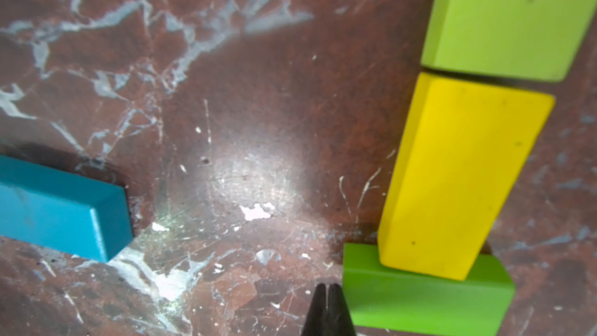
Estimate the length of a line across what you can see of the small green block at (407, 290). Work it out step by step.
True size ≈ 6.0 cm
Edges: (342, 285), (511, 300)
Apparent size = √((511 - 342)² + (300 - 285)²) = 170 px
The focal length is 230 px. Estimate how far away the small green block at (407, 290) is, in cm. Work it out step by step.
Depth = focal length · true size / apparent size = 230 · 6.0 / 170 = 8.1 cm
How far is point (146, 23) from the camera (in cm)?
7.5
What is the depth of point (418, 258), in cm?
8.1
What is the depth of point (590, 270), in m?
0.092
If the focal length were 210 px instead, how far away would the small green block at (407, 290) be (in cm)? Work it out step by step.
Depth = focal length · true size / apparent size = 210 · 6.0 / 170 = 7.4 cm
